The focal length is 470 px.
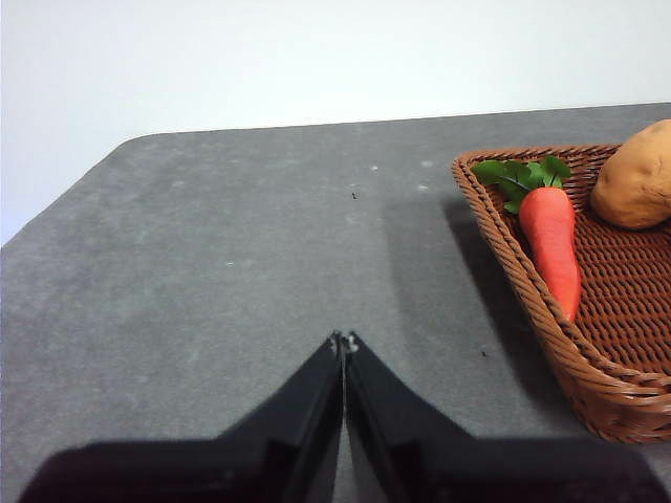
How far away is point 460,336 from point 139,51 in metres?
0.620

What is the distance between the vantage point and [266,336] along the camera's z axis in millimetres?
321

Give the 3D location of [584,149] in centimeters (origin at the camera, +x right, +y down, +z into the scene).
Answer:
(21.3, -9.1, 42.3)

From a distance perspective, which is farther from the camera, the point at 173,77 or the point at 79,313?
the point at 173,77

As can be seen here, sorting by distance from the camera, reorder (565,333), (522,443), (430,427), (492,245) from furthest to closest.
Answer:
(492,245) → (565,333) → (430,427) → (522,443)

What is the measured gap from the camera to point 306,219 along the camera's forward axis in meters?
0.463

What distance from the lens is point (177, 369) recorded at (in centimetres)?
29.9

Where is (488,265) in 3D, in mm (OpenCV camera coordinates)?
(115, 11, 379)

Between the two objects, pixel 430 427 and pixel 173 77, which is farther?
pixel 173 77

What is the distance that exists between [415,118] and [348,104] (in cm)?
10.6

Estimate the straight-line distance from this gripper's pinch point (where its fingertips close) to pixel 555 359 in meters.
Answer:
0.140

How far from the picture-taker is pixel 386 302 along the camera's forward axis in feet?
1.136

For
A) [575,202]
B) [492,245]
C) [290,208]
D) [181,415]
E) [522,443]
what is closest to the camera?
[522,443]

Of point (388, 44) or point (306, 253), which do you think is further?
point (388, 44)

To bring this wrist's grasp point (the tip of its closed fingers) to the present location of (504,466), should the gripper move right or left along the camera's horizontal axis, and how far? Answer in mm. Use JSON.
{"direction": "right", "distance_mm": 18}

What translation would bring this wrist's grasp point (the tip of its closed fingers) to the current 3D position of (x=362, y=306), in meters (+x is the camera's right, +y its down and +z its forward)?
(0.014, 0.013, 0.211)

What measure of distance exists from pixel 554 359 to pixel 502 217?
21.1 centimetres

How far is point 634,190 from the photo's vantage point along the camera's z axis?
36.6 cm

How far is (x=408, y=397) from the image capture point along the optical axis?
0.092 meters

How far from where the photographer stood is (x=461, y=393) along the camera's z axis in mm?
272

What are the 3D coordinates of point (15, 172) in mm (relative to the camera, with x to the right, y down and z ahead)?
(-521, -127, 758)

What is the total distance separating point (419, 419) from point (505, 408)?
0.201 m

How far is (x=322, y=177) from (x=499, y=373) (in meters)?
0.335

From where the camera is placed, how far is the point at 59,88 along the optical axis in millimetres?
700

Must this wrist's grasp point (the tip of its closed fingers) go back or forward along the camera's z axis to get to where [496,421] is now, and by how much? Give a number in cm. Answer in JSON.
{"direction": "forward", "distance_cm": 12.2}

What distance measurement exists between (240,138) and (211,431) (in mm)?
521

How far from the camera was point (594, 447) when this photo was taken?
0.056 metres
